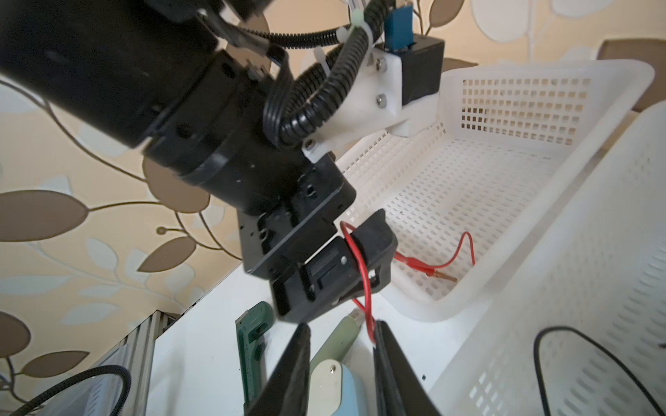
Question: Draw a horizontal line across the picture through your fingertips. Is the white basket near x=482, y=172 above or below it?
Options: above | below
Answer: above

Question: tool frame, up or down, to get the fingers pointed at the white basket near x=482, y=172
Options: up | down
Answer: down

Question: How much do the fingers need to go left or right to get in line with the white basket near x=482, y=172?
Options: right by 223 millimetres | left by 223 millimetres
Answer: right by 223 millimetres

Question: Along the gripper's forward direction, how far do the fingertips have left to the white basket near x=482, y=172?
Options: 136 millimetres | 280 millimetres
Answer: 280 millimetres

